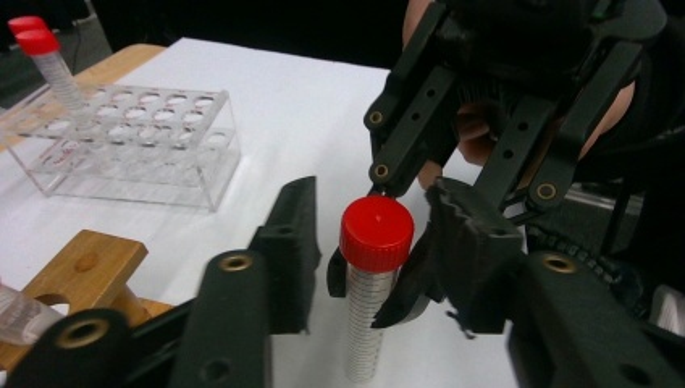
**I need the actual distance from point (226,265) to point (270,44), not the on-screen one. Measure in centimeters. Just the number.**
109.2

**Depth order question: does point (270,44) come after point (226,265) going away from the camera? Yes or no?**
yes

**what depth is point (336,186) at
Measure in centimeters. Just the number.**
33.0

